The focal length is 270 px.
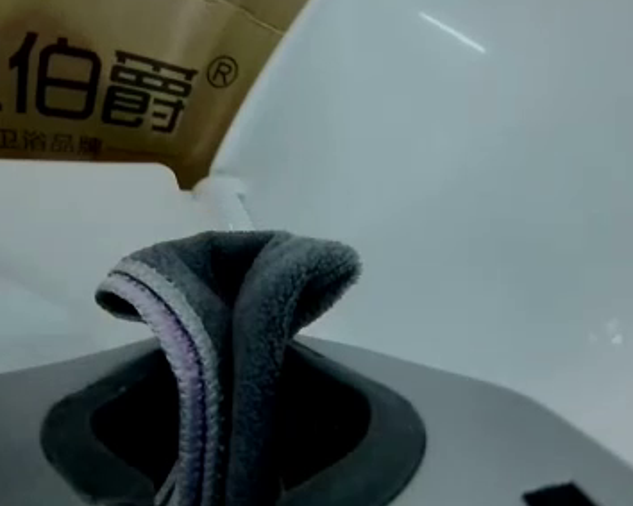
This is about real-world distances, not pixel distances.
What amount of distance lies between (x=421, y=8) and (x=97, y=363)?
17.9 cm

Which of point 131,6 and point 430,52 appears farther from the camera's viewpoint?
point 131,6

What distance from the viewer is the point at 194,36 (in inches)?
6.45

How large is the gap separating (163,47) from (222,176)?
0.134m

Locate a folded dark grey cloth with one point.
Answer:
(235, 299)

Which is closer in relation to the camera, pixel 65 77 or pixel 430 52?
pixel 430 52

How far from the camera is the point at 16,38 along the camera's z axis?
75 millimetres

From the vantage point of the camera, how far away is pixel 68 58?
0.376 ft

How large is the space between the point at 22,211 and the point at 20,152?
0.153 metres

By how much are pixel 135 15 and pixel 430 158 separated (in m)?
0.226

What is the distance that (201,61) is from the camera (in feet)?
0.615

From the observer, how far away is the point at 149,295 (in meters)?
0.070

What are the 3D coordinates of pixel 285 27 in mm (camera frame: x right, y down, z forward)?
(-18, -210, 200)

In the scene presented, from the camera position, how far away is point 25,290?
78 millimetres

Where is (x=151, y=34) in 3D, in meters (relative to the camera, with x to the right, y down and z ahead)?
(-0.124, -0.174, 0.142)

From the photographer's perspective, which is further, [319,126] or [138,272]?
[319,126]

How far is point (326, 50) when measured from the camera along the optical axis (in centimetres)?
11.1

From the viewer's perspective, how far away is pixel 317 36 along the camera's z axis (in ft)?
0.365
